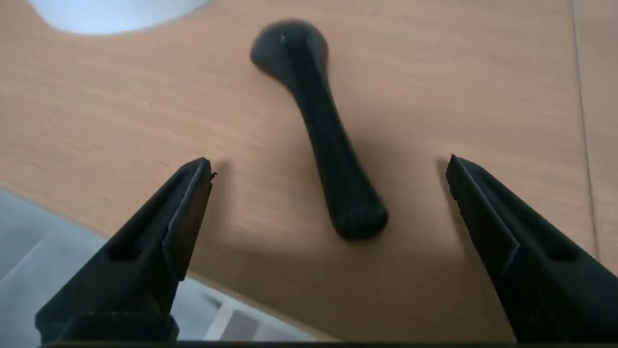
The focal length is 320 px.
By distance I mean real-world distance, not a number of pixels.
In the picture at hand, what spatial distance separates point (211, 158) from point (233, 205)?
0.03m

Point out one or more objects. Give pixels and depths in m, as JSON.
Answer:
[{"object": "black spoon", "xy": [323, 145], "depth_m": 0.156}]

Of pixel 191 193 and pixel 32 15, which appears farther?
pixel 32 15

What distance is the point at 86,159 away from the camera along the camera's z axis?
0.17 meters

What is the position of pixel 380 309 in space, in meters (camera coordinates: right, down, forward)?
(0.028, 0.053, 0.122)

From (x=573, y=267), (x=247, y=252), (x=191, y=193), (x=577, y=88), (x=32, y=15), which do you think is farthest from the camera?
(x=32, y=15)

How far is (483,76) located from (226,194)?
174mm

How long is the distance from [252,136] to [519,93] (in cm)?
16.2

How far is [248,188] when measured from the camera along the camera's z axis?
154 millimetres

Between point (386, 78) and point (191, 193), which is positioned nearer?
point (191, 193)

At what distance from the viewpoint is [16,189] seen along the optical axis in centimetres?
16.9

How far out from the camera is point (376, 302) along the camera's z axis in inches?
4.85

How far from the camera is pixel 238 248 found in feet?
0.46

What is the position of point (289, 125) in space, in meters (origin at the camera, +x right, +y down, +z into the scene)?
(-0.010, -0.027, 0.178)

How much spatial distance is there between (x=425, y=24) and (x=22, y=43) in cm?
31.7

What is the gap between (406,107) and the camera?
0.607 feet

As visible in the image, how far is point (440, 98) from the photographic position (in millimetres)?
189

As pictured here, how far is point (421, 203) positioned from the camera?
0.14 meters
